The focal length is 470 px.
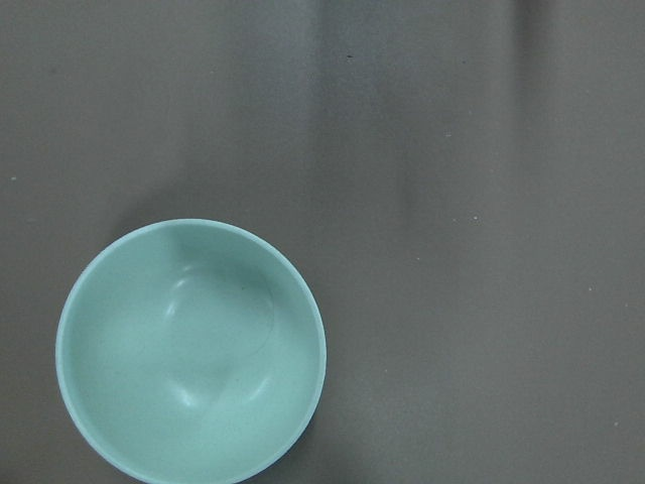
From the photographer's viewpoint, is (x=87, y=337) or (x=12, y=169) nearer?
(x=87, y=337)

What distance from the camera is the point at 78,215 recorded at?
0.946 feet

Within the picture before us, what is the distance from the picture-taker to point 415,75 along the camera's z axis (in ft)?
0.943

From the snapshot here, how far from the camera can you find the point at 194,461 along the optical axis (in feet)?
0.809

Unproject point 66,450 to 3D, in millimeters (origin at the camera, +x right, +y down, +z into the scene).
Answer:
(-159, 130, 287)

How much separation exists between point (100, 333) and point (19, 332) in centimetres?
7.4

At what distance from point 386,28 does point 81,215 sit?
22.1cm

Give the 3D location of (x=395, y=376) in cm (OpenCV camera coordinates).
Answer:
(4.4, 8.4, 28.6)

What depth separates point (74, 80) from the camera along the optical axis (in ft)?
0.947

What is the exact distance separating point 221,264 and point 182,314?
0.132 ft

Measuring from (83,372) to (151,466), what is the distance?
0.060 metres

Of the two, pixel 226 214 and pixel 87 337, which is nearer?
pixel 87 337

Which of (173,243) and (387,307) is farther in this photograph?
(387,307)

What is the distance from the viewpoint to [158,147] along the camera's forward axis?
0.288m

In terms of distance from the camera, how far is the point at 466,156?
11.29 inches

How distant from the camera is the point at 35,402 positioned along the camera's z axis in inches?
11.30

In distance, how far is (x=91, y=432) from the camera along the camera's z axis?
0.232 metres

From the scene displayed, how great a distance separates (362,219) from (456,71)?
10.8cm

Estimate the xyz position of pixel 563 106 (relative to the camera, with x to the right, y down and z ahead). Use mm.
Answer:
(148, -83, 286)

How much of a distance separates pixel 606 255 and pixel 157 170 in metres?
0.281

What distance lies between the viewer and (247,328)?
283 millimetres
